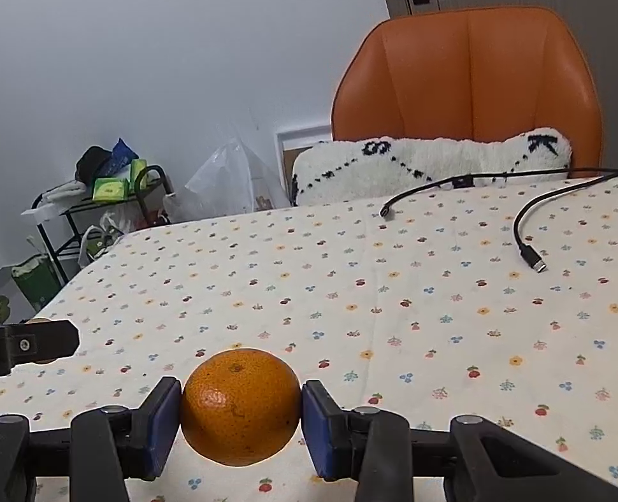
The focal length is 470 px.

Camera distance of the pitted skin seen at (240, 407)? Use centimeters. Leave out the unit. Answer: 11.8
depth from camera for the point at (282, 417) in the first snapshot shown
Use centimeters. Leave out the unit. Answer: 12.3
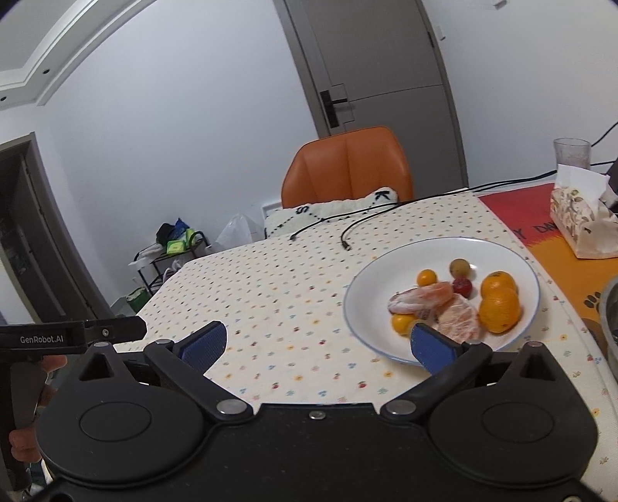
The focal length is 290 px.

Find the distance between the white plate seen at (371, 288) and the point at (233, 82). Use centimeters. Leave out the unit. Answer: 176.8
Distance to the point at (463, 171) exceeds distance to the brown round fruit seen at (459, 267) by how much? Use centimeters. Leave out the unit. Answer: 135.1
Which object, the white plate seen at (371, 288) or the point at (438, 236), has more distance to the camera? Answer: point at (438, 236)
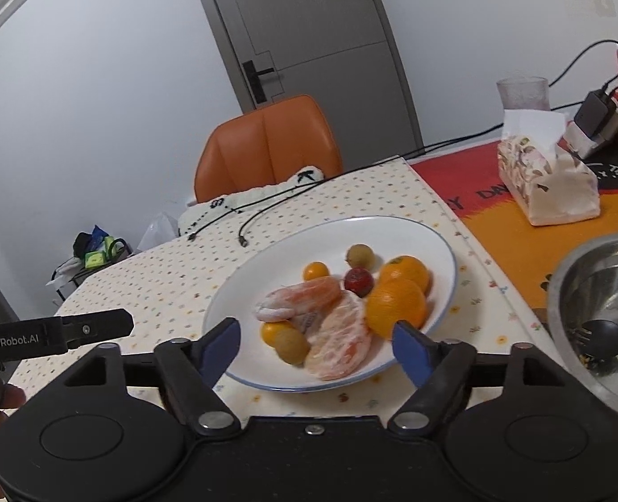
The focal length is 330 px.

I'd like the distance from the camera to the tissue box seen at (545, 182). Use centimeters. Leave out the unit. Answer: 25.5
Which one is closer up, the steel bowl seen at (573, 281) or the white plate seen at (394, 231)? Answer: steel bowl
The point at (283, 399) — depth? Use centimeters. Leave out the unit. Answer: 22.0
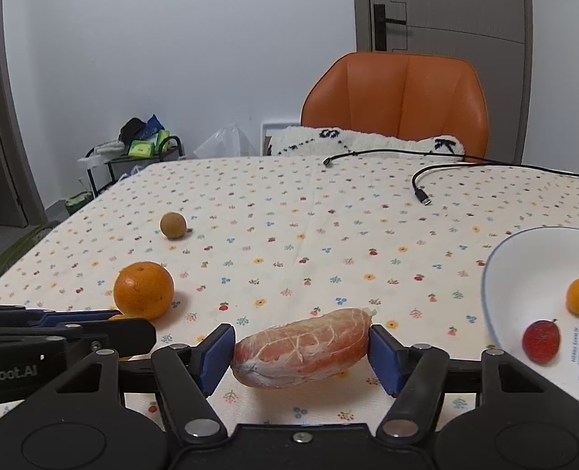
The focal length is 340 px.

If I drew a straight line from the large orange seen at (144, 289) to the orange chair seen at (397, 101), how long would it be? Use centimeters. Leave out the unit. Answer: 78.4
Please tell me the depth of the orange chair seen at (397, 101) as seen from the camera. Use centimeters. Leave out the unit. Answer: 78.4
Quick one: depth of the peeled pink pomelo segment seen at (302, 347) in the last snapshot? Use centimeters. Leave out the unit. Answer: 12.0
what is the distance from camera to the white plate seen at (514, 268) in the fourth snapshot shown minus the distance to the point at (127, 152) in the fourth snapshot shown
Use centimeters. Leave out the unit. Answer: -157.1
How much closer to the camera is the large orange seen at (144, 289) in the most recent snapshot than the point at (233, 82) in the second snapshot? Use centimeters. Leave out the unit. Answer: 134.4
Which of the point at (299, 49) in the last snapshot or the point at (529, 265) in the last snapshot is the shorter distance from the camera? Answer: point at (529, 265) in the last snapshot
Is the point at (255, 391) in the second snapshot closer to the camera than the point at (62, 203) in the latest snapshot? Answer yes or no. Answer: yes
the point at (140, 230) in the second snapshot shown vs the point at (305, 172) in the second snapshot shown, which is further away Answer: point at (140, 230) in the second snapshot shown
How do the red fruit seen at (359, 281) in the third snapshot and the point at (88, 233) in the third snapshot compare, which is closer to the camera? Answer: red fruit seen at (359, 281) in the third snapshot
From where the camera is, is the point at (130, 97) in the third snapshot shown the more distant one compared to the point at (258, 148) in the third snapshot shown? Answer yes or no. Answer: yes
